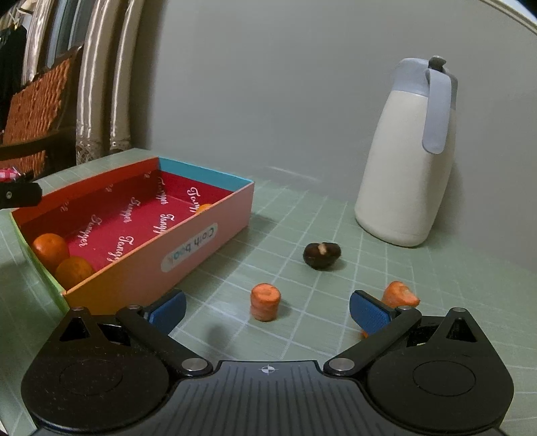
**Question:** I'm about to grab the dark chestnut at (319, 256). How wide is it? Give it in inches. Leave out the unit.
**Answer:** 1.1

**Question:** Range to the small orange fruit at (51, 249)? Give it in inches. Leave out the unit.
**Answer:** 6.3

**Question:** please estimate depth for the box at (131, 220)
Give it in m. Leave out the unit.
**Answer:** 0.283

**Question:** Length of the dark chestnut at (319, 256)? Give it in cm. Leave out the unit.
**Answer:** 3.9

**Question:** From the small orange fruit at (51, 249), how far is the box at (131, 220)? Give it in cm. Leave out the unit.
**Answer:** 12.9

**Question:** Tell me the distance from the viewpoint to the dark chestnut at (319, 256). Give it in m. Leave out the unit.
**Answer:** 0.244

